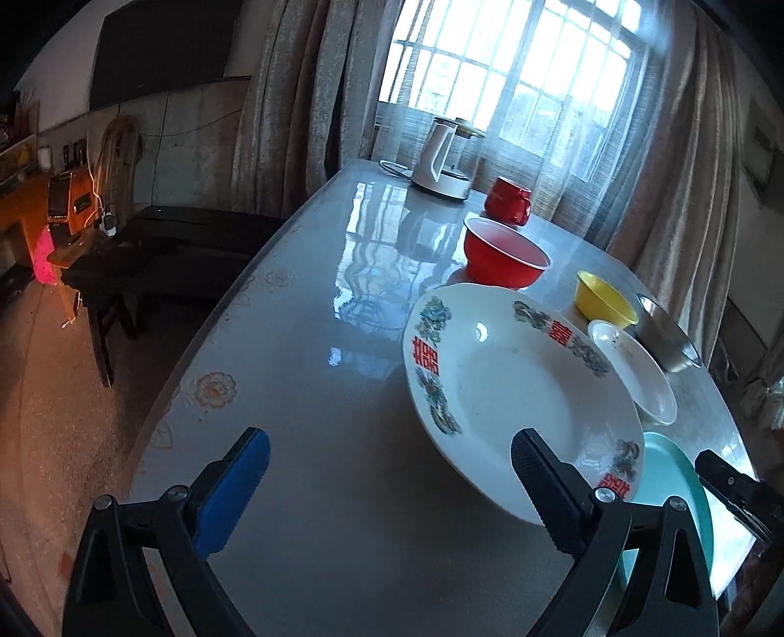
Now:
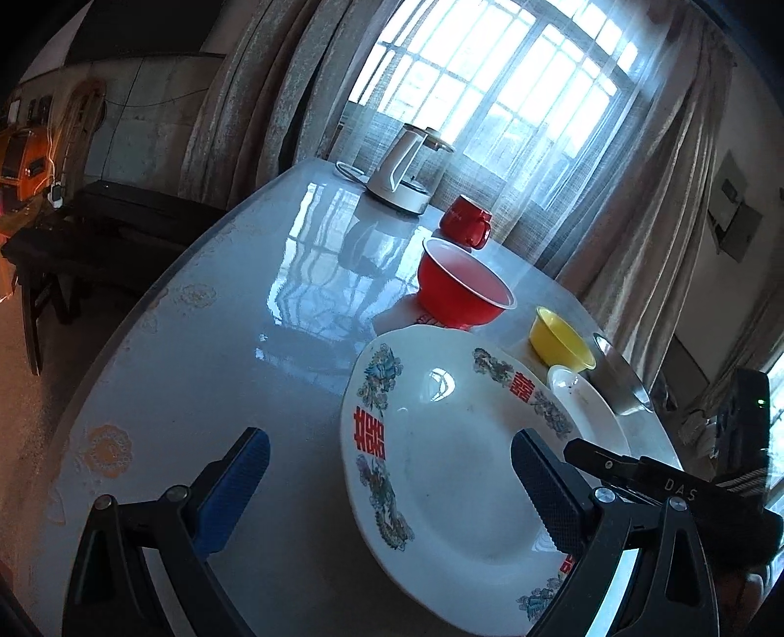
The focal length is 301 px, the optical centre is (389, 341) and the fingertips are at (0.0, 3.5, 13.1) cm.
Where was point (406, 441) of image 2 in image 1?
[457, 372]
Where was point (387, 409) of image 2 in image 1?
[440, 343]
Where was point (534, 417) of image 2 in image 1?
[573, 359]
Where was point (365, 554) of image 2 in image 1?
[425, 444]
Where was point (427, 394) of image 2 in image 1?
[474, 336]
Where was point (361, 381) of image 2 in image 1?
[417, 320]
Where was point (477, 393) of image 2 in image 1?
[519, 338]
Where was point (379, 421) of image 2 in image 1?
[433, 349]
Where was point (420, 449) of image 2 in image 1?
[470, 379]
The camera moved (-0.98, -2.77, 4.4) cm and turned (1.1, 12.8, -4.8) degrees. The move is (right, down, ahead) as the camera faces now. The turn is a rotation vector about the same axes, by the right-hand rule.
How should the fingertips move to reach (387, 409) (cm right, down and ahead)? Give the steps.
Match in image 1: (440, 343)
Lens distortion: small
Without the rotation = (440, 343) rotated by (-1.1, -12.8, 4.8) degrees = (372, 350)
Disparity in y = 350 - 409 = -59 px
Pixels from centre = 350 - 341 = 9 px
Depth = (focal length · move down - pixels from centre · move ahead) / disparity = (301 · (-2.77) - 9 · 4.4) / (-59) = (-833.77 - 39.6) / (-59) = -873.37 / (-59) = 14.8 cm
Right of the camera = (x - centre x) · depth / focal length = (387 - 389) · 14.8 / 301 = -0.1 cm
Down from the camera = (y - centre y) · depth / focal length = (409 - 341) · 14.8 / 301 = 3.3 cm
From the fingertips = (right, down, depth) - fingertips = (-0.1, 3.3, 14.8) - (0.0, 3.5, 13.1) = (-0.1, -0.2, 1.7) cm
Is that point where the fingertips would close? no
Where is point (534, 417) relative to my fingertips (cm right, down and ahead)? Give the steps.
Match in image 1: (573, 359)
Lens distortion: too large to triangulate
Depth ≈ 20.7 cm
Right of the camera ≈ 11.2 cm
Down from the camera ≈ 5.8 cm
From the fingertips = (right, down, depth) - fingertips = (11.2, 5.8, 20.7) - (0.0, 3.5, 13.1) = (11.2, 2.3, 7.6) cm
Is that point where the fingertips would close? no
